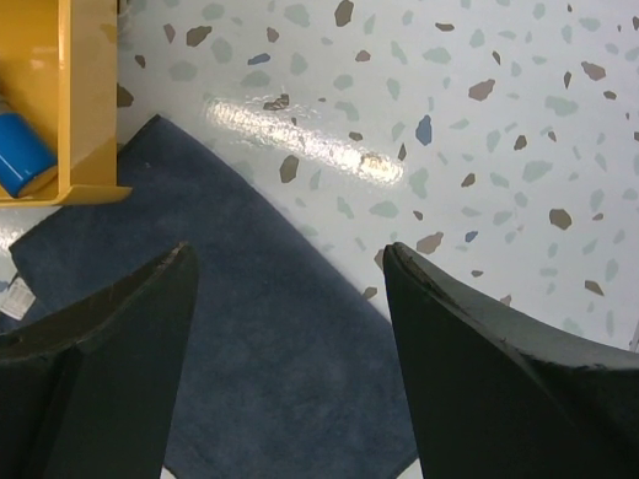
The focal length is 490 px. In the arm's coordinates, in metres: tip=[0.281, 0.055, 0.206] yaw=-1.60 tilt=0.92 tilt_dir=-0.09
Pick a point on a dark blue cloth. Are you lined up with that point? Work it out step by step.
Dark blue cloth: at (290, 393)
Going straight down, the gripper lands at: (272, 228)
Gap right in the image ≈ 0.012 m
Gap up in the image ≈ -0.116 m
Image right, in the arm's axes = (cos(yaw), sin(yaw)) = (cos(-1.60), sin(-1.60)) = (-0.029, -1.000)
Image up, in the arm's axes = (-sin(yaw), cos(yaw)) = (1.000, -0.029)
Move = gap right × image right + gap up × image up = 0.012 × (-0.029, -1.000) + (-0.116) × (1.000, -0.029) = (-0.116, -0.009) m
New position = tip + move = (0.281, 0.055) + (-0.116, -0.009) = (0.165, 0.046) m
Distance to move = √((-0.116)² + (-0.009)²) = 0.116 m
Lined up (within 0.02 m)? 0.116 ≥ 0.02, so no
